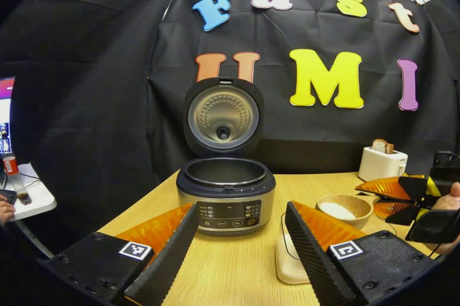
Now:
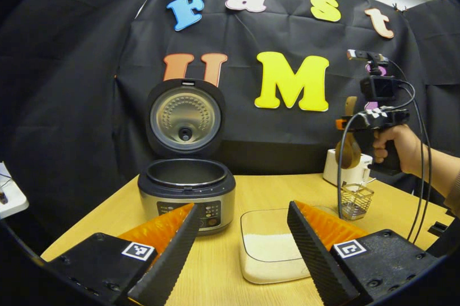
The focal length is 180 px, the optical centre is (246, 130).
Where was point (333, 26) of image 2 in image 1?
[361, 21]
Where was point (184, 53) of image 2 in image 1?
[216, 53]
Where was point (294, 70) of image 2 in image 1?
[328, 67]
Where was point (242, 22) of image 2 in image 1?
[270, 20]
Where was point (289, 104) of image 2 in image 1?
[324, 102]
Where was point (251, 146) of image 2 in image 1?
[288, 145]
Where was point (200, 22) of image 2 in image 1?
[228, 21]
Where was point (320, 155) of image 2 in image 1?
[357, 153]
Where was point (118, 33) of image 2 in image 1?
[145, 35]
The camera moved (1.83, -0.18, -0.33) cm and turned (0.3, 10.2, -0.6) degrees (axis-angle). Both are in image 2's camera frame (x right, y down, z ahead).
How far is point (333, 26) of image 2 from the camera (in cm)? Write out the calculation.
Match in image 1: (361, 21)
Lens distortion: too large to triangulate
Depth by eye ≈ 67.6 cm
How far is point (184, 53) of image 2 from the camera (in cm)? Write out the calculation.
Match in image 1: (216, 53)
Lens distortion: too large to triangulate
Depth by eye ≈ 75.2 cm
